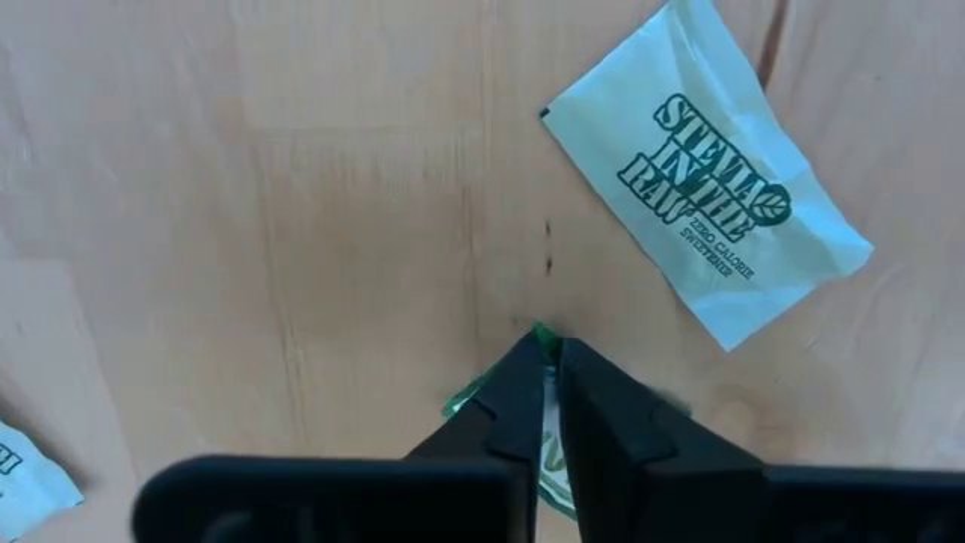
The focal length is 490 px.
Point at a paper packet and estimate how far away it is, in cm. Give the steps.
Position in the image: (665, 128)
Opposite edges: (626, 225), (779, 125)
Size in the image = √((779 - 626)² + (225 - 125)²) = 183 px
True size ≈ 3.3 cm
Depth = focal length × true size / size in the image = 490 × 3.3 / 183 = 8.8 cm
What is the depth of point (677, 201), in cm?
9.4
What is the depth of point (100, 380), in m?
0.116
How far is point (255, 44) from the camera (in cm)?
8.9
